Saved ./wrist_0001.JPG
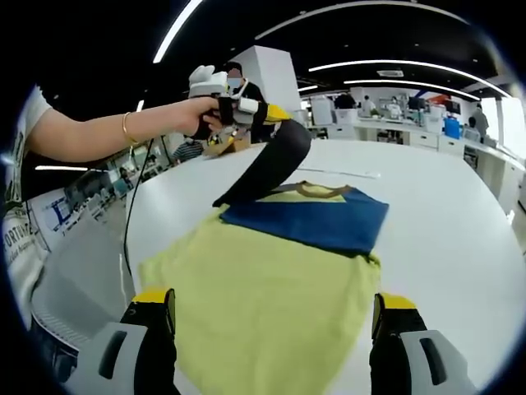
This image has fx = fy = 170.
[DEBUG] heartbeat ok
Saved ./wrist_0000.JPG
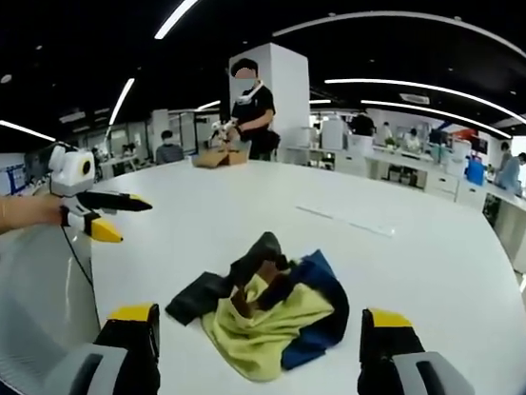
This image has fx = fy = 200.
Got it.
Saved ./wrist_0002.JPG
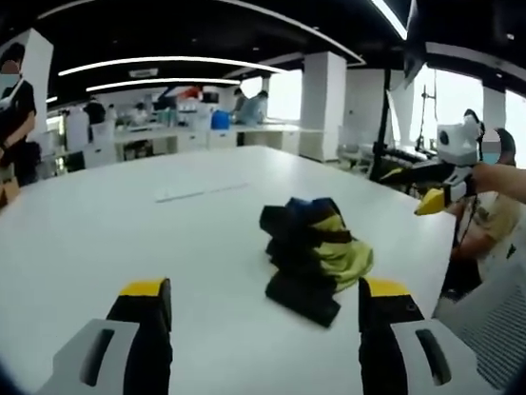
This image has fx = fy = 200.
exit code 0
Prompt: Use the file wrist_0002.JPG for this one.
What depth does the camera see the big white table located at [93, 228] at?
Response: 0.325m

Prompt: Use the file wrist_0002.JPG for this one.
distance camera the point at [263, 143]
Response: 3.424m

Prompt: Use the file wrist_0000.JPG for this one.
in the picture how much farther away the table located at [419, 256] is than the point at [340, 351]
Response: 0.158m

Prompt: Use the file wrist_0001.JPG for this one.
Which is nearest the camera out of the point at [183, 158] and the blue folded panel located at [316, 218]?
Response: the blue folded panel located at [316, 218]

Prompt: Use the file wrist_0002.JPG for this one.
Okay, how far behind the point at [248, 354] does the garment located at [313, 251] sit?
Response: 0.111m

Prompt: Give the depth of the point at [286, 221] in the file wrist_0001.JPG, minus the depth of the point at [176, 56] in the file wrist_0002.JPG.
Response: -3.479m

